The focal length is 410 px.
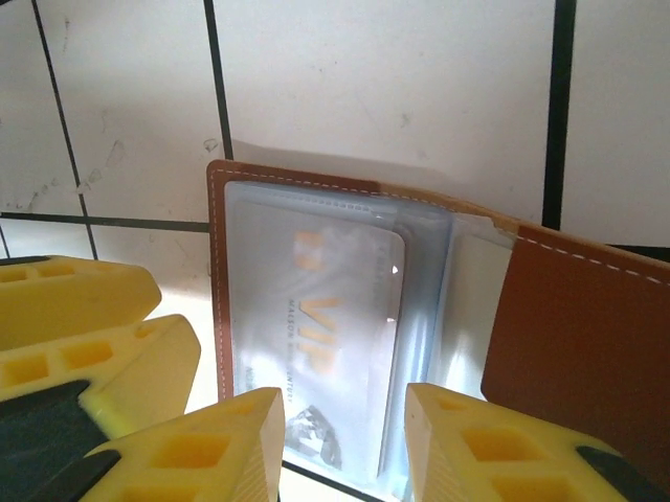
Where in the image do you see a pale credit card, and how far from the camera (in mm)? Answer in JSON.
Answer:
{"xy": [335, 302], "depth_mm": 119}

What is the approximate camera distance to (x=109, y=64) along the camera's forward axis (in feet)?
0.525

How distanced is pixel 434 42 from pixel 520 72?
22mm

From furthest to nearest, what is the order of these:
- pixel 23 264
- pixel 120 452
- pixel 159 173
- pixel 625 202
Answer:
pixel 159 173, pixel 23 264, pixel 625 202, pixel 120 452

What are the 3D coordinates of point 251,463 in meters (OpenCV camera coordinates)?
(-0.013, 0.033, 0.065)

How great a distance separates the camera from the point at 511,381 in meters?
0.100

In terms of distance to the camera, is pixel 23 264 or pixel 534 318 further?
pixel 23 264

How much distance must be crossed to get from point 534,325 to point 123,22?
0.555 ft

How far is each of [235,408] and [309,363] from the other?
2.08 inches

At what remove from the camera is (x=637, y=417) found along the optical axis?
86 millimetres

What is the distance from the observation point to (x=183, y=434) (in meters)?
0.070

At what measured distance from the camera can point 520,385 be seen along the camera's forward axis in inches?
3.89

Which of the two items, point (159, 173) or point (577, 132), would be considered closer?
point (577, 132)

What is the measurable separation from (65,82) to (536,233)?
7.73 inches

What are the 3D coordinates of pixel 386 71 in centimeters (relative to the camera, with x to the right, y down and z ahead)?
(1.3, -4.7, 10.6)

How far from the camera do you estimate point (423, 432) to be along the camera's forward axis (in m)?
0.076

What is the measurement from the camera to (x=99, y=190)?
0.186 meters

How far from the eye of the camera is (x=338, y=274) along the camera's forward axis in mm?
116
